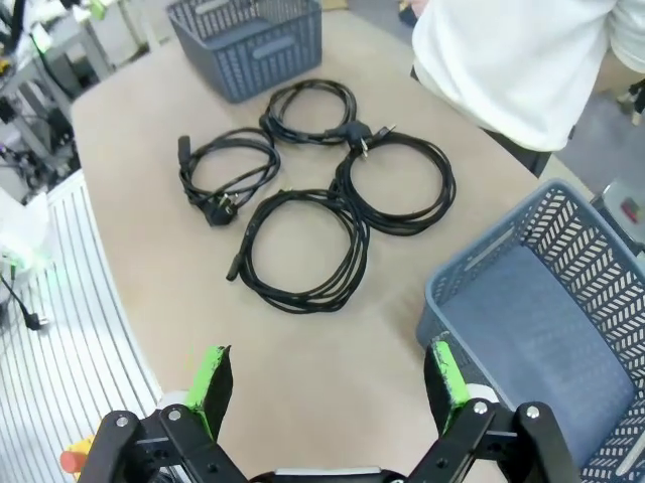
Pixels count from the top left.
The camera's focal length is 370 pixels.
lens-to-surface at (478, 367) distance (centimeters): 26.4
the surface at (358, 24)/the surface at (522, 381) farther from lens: surface at (358, 24)
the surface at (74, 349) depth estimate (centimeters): 56.1
